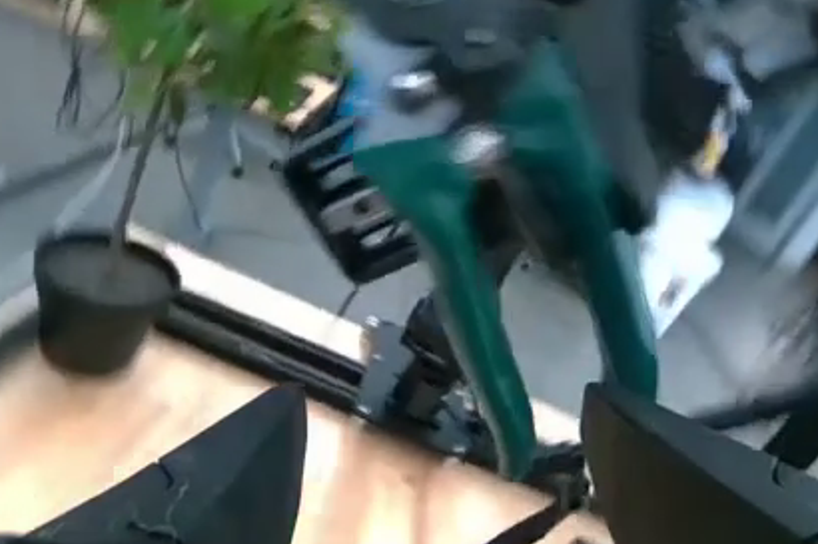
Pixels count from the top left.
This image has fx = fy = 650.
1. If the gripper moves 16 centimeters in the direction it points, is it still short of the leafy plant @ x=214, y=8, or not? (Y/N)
Y
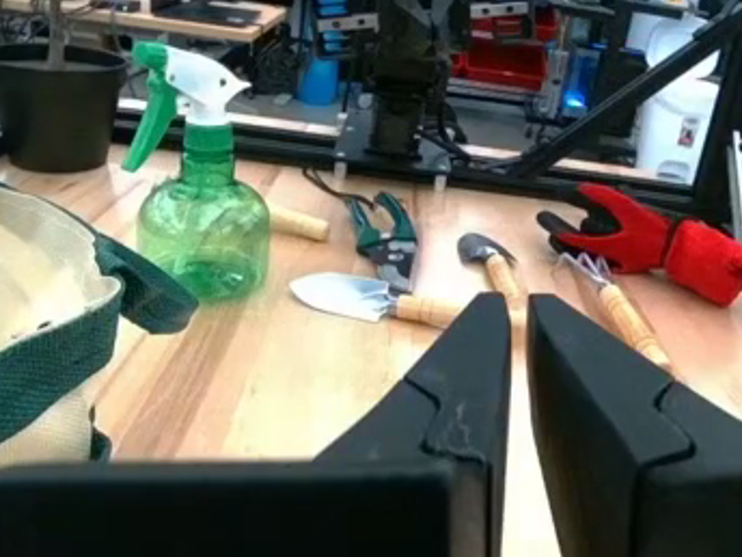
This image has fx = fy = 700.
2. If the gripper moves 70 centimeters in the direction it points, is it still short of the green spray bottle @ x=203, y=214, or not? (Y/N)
N
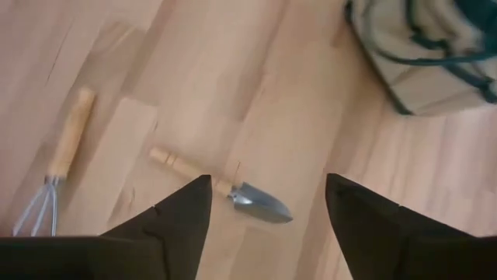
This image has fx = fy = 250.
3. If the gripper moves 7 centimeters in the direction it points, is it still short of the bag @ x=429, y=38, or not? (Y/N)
Y
